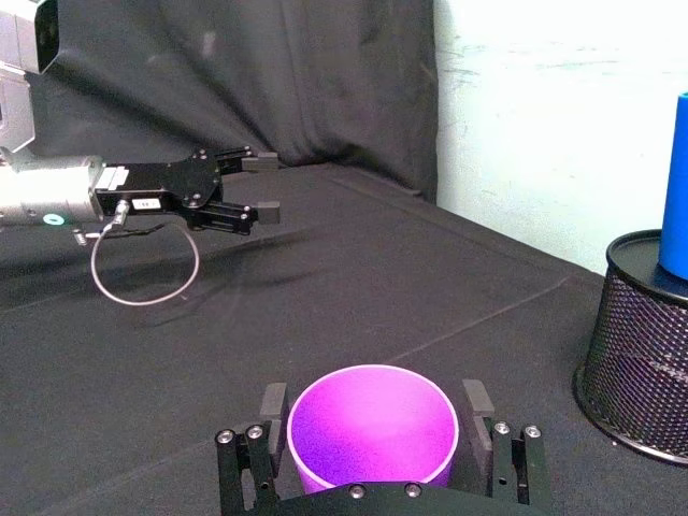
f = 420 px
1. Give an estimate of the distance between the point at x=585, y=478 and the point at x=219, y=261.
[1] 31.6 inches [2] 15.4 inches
[2] 15.4 inches
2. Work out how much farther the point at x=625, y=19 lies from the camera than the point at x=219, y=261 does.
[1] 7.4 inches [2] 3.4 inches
[2] 3.4 inches
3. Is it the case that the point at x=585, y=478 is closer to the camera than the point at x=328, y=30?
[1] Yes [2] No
[1] Yes
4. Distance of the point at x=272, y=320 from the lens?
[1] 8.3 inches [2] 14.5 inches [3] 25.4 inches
[2] 14.5 inches
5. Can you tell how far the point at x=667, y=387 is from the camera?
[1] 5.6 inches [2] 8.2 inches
[2] 8.2 inches
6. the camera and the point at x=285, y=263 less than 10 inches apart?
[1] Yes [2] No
[2] No
